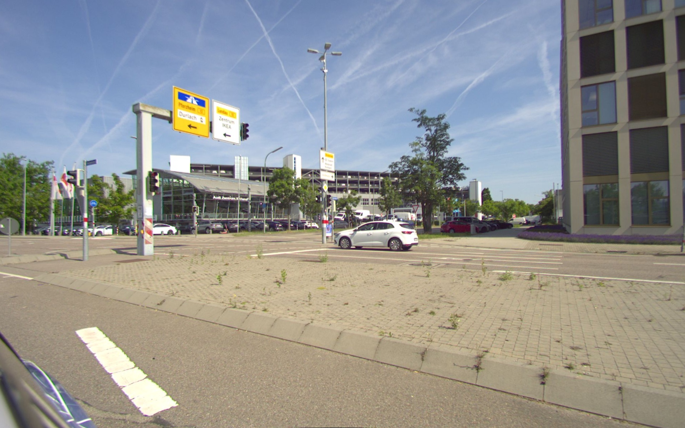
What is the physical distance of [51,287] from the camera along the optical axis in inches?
304

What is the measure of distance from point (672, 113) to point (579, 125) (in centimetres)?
500

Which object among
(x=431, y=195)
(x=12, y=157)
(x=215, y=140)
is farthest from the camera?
(x=12, y=157)

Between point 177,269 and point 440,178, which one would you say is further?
point 440,178

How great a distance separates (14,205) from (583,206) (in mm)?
66254

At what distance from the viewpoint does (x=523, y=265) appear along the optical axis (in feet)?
34.0

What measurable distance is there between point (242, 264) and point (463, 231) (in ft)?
106

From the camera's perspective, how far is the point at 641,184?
960 inches

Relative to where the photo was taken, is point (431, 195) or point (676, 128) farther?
point (431, 195)

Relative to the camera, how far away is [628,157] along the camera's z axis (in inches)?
960

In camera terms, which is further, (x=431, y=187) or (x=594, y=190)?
(x=431, y=187)

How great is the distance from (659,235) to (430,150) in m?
18.6

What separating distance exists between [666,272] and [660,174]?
66.3ft

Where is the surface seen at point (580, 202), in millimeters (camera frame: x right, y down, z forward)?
(17612, -744, 25748)

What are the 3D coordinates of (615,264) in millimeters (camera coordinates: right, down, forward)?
(8227, 1488, 10506)

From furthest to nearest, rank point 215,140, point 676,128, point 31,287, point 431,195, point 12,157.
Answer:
point 12,157, point 431,195, point 676,128, point 215,140, point 31,287

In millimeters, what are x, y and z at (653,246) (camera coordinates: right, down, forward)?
(17124, 1771, 19274)

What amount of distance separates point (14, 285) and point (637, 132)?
108 ft

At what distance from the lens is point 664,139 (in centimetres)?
2351

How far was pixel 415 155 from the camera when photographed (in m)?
32.1

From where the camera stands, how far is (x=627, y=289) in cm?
559

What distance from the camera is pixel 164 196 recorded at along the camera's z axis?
2589 inches

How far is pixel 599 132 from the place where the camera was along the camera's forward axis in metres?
25.3
